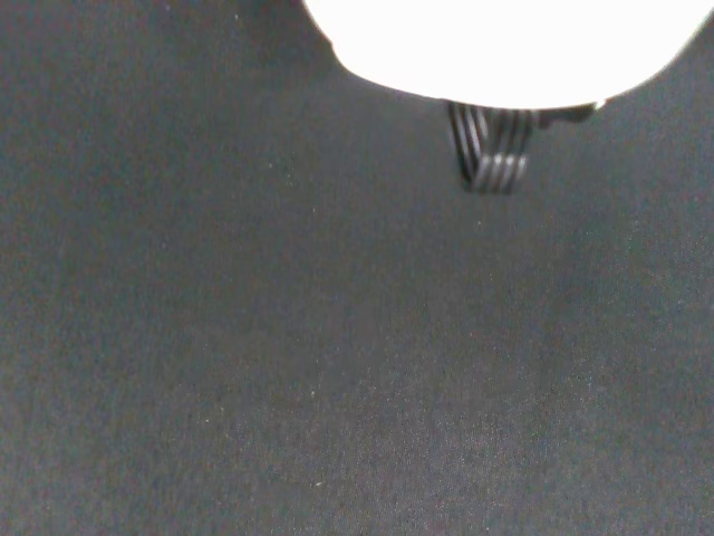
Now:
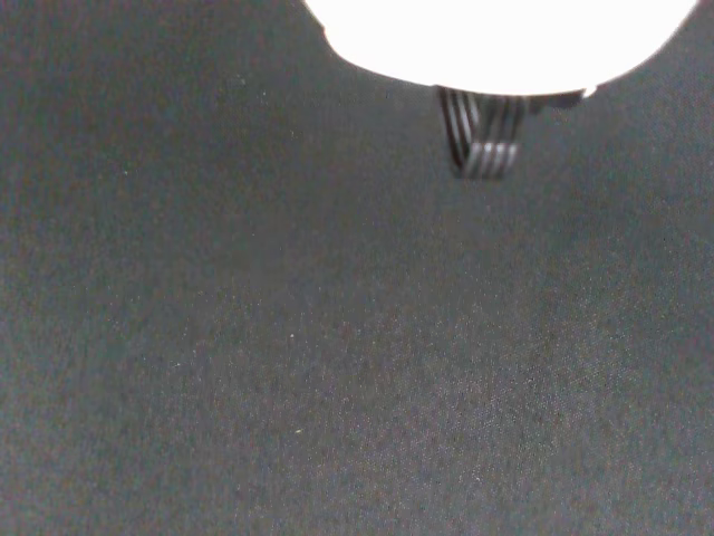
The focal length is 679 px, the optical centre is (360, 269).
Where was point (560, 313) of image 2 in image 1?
[559, 370]
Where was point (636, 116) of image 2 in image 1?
[619, 194]
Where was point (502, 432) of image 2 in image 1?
[509, 484]
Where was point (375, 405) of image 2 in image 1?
[390, 459]
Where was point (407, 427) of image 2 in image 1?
[420, 479]
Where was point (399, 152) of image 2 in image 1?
[410, 226]
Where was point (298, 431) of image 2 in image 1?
[318, 484]
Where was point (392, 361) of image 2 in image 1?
[405, 416]
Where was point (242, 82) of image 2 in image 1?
[270, 165]
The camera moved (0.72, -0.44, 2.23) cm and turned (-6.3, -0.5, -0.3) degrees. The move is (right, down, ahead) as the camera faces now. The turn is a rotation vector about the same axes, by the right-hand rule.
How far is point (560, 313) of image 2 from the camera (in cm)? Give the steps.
Match in image 1: (559, 370)
Lens distortion: small
With the camera's turn undone = (559, 370) rotated by (6.3, 0.5, 0.3) degrees = (563, 296)
Shift in y = 296 - 313 = -17 px
Pixels from centre = 296 - 269 = 27 px
Depth = (focal length · move down - pixels from centre · move ahead) / shift = (679 · (-0.44) - 27 · 2.23) / (-17) = (-298.76 - 60.21) / (-17) = -358.97 / (-17) = 21.1 cm
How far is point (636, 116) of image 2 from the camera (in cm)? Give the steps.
Match in image 1: (619, 194)
Lens distortion: small
With the camera's turn undone = (619, 194) rotated by (6.3, 0.5, 0.3) degrees = (631, 118)
Shift in x = 631 - 636 = -5 px, too small to triangulate
Estimated depth ≈ 21.3 cm
